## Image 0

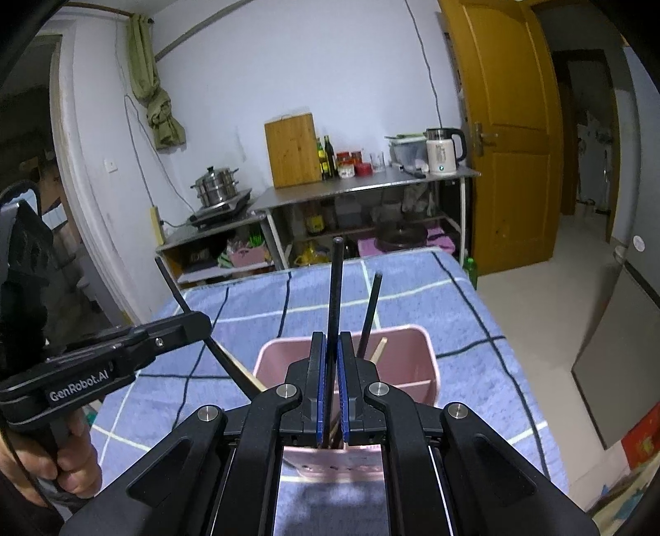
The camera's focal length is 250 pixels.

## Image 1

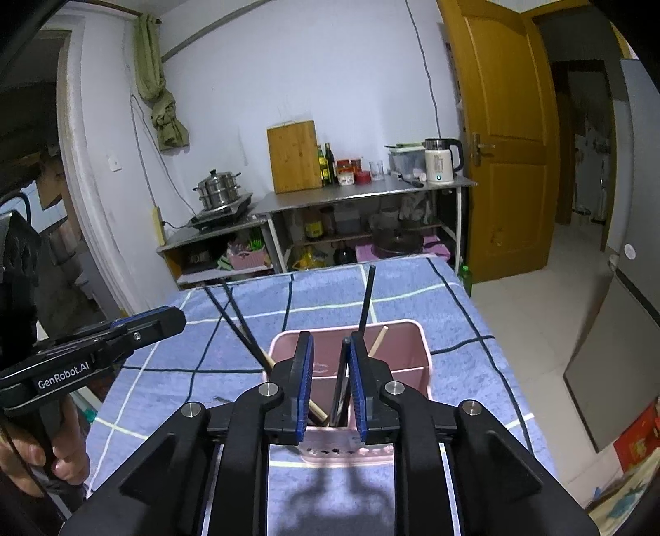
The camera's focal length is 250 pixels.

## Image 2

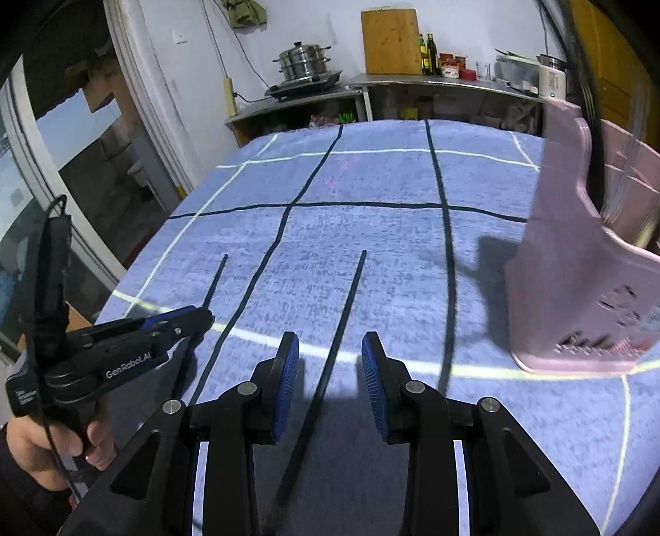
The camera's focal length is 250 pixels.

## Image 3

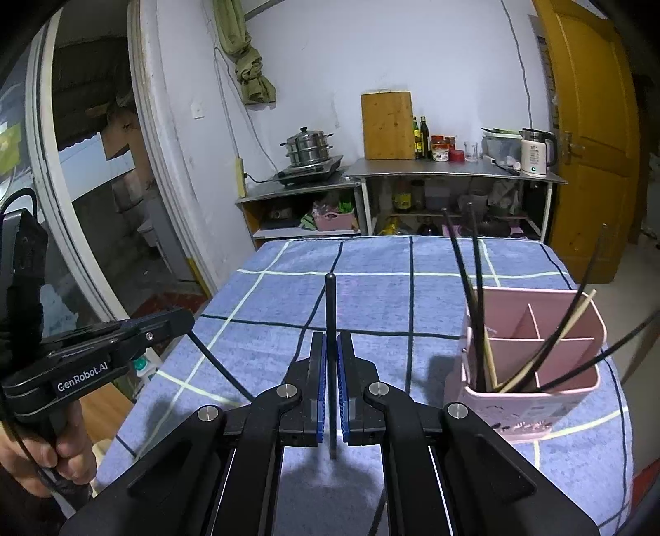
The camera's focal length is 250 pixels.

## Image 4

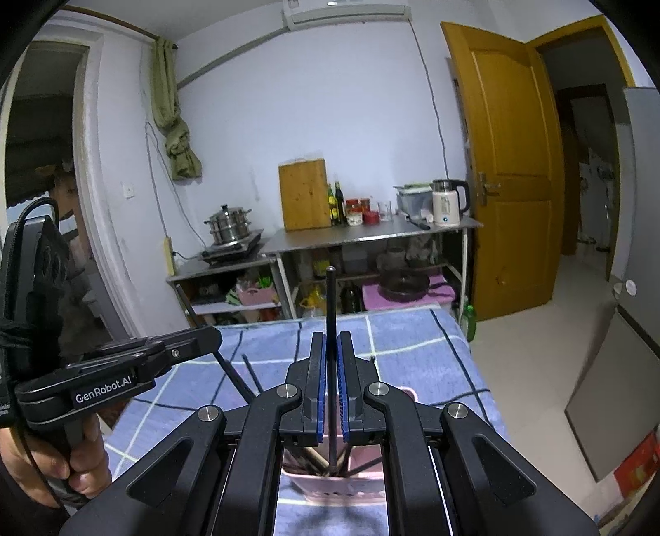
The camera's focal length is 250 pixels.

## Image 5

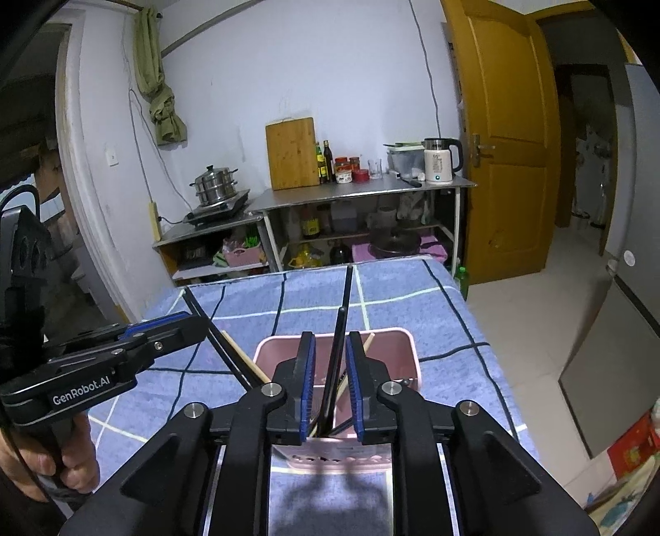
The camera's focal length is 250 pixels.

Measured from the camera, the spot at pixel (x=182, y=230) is 1.309 m away.
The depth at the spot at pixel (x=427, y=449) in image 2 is 0.051 m.
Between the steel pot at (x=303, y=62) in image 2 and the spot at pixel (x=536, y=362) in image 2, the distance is 1.388 m.
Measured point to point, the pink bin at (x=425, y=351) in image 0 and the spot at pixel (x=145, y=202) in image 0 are 1.583 m apart.
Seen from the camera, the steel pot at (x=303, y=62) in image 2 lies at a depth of 0.909 m.
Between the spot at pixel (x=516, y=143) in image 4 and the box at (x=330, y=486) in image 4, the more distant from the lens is the spot at pixel (x=516, y=143) in image 4.
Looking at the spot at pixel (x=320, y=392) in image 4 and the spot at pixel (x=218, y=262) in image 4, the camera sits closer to the spot at pixel (x=320, y=392) in image 4.
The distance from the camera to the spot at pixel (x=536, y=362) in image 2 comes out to 0.112 m.
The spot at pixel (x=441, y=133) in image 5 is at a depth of 1.345 m.
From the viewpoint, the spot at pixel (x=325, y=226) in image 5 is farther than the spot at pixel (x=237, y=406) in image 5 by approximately 1.516 m.
